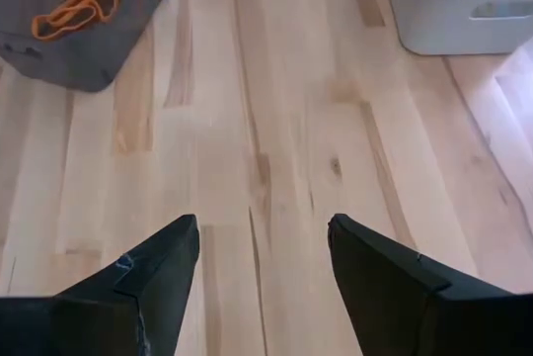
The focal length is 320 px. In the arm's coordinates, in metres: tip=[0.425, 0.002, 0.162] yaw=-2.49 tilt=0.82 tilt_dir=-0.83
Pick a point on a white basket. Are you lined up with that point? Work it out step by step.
White basket: at (472, 24)
Where the gripper would land, going straight down: (269, 290)
Offset right in the picture ≈ 0.197 m
Offset up in the picture ≈ 0.226 m
Picture right, in the arm's axes = (cos(yaw), sin(yaw)) = (cos(-2.49), sin(-2.49)) = (-0.795, -0.606)
Picture up, in the arm's axes = (-sin(yaw), cos(yaw)) = (0.606, -0.795)
Move = offset right * picture right + offset up * picture up = 0.197 * (-0.795, -0.606) + 0.226 * (0.606, -0.795) = (-0.020, -0.299) m
Target = tip + move = (0.425, 0.002) + (-0.020, -0.299) = (0.405, -0.297) m
Length of the move = sqrt((-0.020)^2 + (-0.299)^2) = 0.300 m
Lined up (within 0.02 m)? 0.300 >= 0.02, so no
